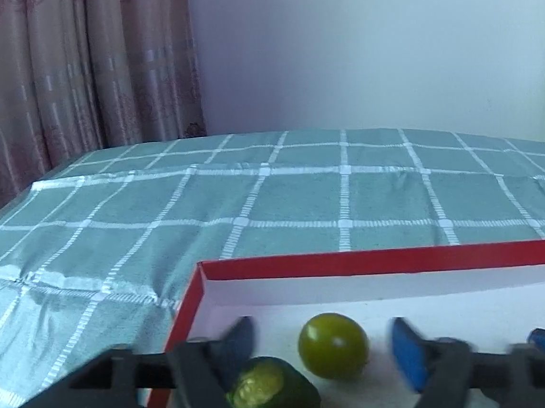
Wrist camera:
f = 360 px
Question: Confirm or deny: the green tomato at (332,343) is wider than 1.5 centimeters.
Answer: yes

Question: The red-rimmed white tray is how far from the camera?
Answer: roughly 21.6 centimeters

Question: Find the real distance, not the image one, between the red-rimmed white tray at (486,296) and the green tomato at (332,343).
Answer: roughly 11.9 centimeters

